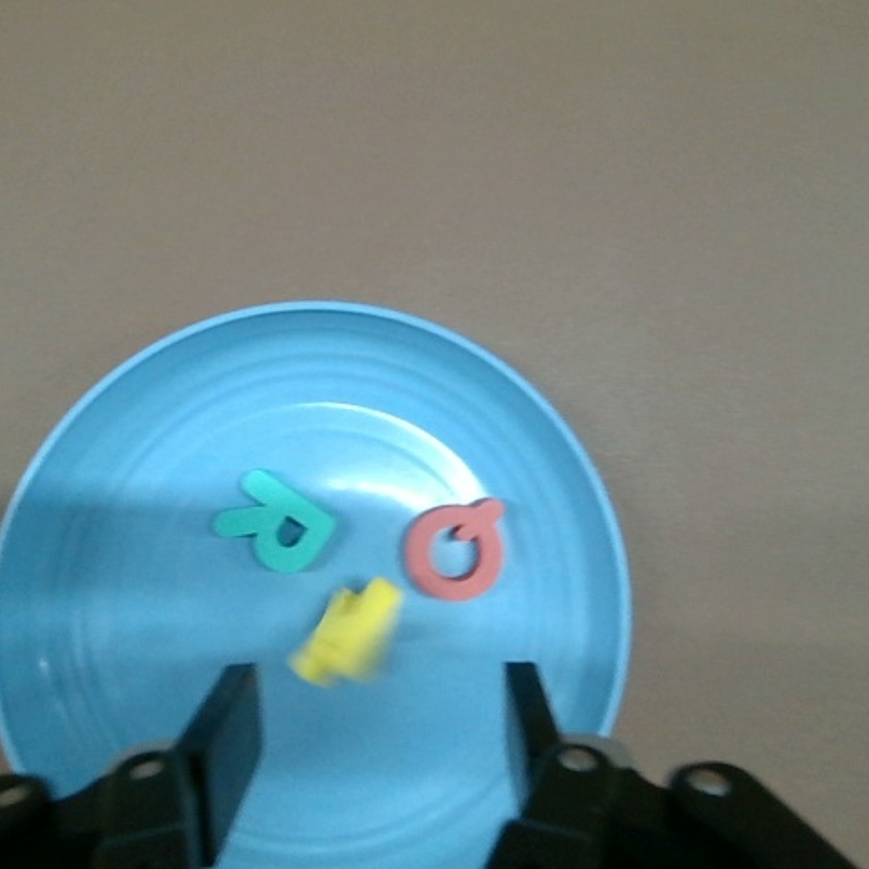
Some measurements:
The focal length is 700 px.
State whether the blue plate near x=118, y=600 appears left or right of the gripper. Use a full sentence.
Compared with the jaws, the blue plate near x=118, y=600 is off to the left.
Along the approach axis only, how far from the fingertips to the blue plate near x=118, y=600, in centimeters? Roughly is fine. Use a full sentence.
Ignoring sideways offset, the blue plate near x=118, y=600 is ahead of the fingertips along the approach axis by 7 cm.
